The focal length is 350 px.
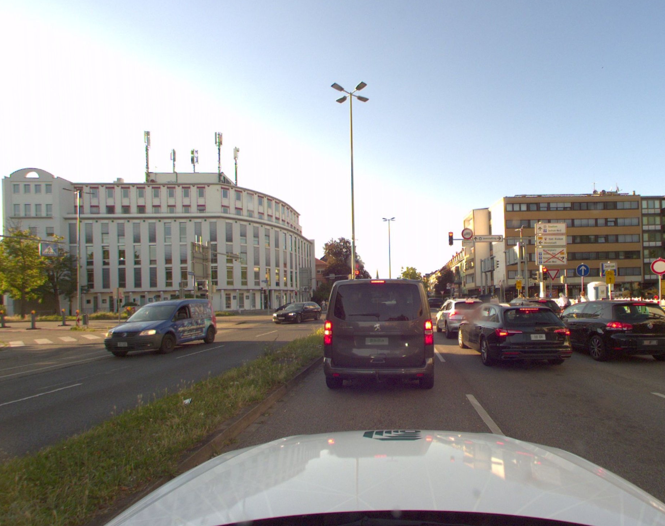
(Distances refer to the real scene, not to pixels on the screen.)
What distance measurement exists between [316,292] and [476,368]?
240 ft

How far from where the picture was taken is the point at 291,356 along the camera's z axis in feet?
28.7

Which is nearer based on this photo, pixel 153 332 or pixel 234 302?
pixel 153 332

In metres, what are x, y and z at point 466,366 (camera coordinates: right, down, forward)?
(2.99, 2.28, 7.32)

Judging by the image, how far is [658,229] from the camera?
52.7 m

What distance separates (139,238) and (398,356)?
6557cm

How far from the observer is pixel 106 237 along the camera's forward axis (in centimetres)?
6313

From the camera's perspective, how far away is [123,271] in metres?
62.2

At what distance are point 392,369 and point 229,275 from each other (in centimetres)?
6398

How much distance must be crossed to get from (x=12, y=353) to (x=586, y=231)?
68.1 meters

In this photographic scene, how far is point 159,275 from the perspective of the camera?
6189 cm

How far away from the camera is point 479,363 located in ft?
25.2

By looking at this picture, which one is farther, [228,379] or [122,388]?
[122,388]

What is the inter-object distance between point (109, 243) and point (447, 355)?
66.4 metres

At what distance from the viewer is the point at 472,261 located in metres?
69.1

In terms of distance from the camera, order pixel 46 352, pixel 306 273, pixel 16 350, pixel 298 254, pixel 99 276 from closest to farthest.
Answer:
pixel 46 352 → pixel 16 350 → pixel 306 273 → pixel 99 276 → pixel 298 254

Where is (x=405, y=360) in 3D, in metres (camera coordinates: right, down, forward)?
(1.17, 1.53, 5.34)

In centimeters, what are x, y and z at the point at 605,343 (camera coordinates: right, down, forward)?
(630, 182, 712)

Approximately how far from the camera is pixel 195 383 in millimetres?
7036

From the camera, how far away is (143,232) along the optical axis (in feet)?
206

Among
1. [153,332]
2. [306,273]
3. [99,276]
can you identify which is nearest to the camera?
[153,332]

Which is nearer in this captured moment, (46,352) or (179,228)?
(46,352)

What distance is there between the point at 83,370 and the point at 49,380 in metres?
1.26
